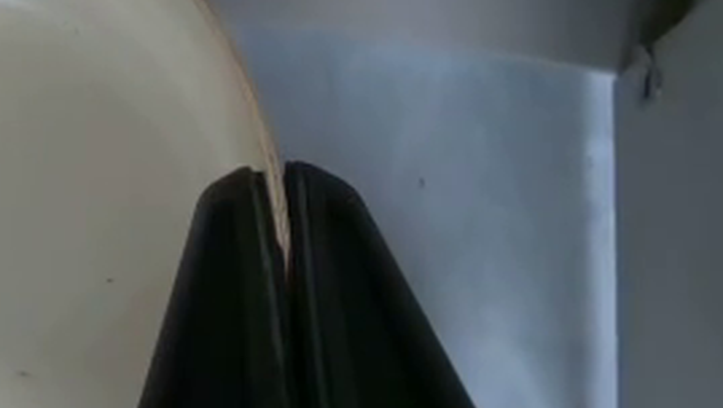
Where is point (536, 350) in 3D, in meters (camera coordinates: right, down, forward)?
(0.164, 0.142, 0.885)

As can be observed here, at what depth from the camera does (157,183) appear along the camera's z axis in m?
0.15

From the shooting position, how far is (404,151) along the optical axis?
2.881 feet

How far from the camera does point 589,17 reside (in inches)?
30.39

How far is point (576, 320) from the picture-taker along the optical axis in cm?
88.2

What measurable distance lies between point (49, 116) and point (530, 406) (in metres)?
0.79

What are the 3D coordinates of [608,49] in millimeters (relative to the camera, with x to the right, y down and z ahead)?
(200, -128, 771)

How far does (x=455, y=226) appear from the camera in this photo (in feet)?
2.90

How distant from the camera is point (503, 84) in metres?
0.87

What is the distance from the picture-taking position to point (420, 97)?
87.3 centimetres

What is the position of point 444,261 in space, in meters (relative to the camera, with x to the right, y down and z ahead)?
(0.078, 0.057, 0.885)

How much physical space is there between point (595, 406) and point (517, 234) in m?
0.18

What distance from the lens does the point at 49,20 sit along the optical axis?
157 mm

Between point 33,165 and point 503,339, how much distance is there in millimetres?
766

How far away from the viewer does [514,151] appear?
2.876 feet
